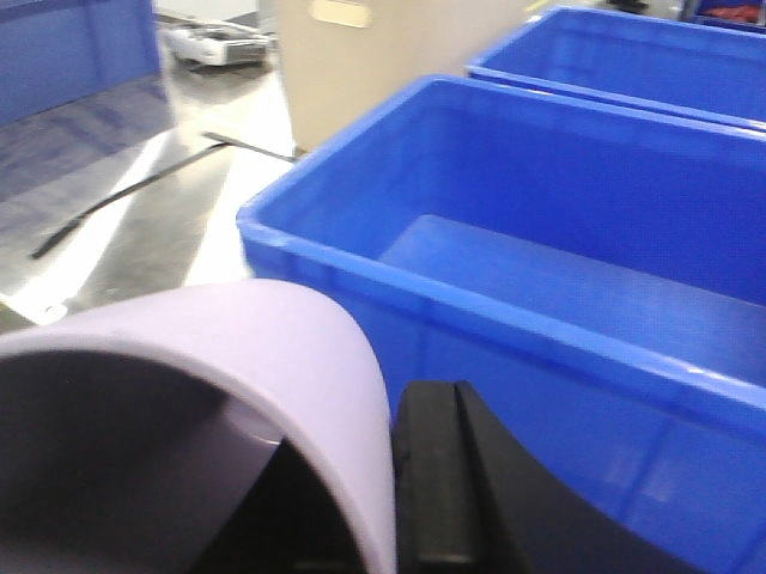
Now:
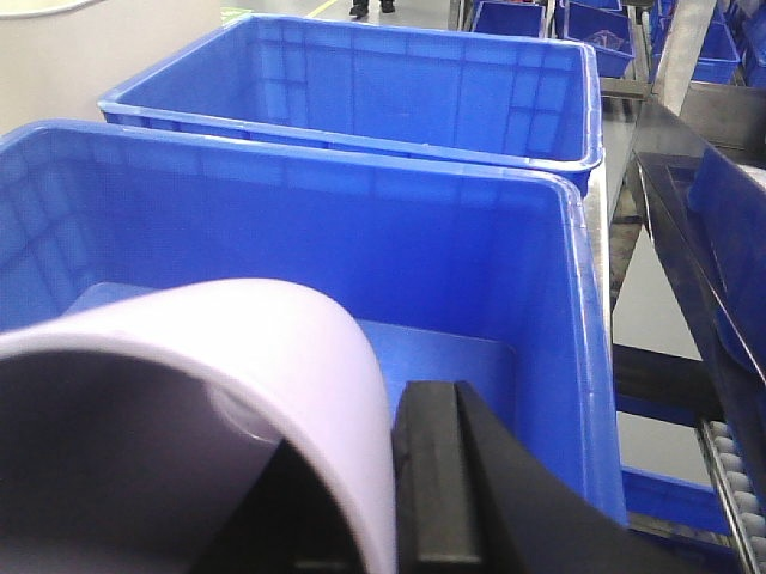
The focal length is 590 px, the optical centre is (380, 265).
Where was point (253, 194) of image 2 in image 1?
[599, 151]
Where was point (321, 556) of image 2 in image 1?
on the gripper
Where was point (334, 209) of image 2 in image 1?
[675, 173]
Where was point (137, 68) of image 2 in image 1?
[474, 43]
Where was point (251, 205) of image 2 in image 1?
[594, 161]
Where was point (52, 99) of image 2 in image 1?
[419, 60]
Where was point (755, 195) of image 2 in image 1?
out of view
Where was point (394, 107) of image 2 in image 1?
[681, 101]
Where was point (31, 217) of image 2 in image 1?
[411, 149]
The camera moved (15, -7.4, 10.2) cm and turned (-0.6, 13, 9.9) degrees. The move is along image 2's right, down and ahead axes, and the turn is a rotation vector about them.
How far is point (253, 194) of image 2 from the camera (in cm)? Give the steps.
In image 1: (599, 151)
Lens distortion: small
Corrected for the turn = (599, 151) rotated by (0.6, -13, -9.9) degrees = (435, 128)
Disparity in x = 435 - 253 = 182 px
Pixels from centre = 435 - 380 = 55 px
Depth = (focal length · move right - pixels from centre · move ahead) / disparity = (590 · 15 - 55 · 10.2) / 182 = (8850 - 561) / 182 = 8289 / 182 = 45.5 cm
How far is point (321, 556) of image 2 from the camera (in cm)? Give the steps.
In image 1: it moves with the camera, so can't triangulate
Depth by eye ≈ 8.7 cm
